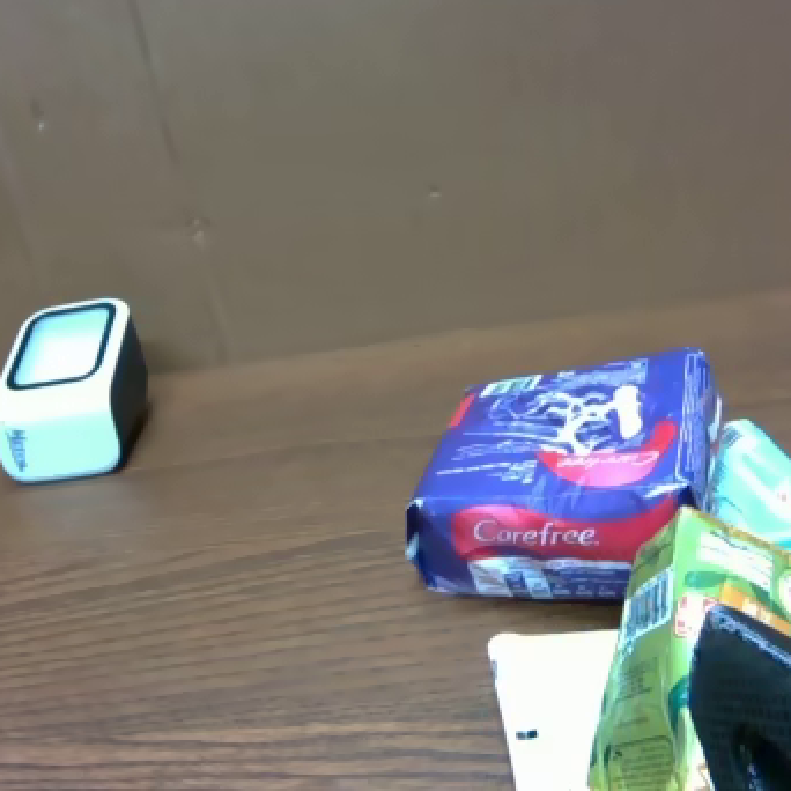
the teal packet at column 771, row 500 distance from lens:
333mm
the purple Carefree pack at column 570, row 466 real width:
119mm
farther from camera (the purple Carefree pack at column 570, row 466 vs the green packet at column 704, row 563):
The purple Carefree pack
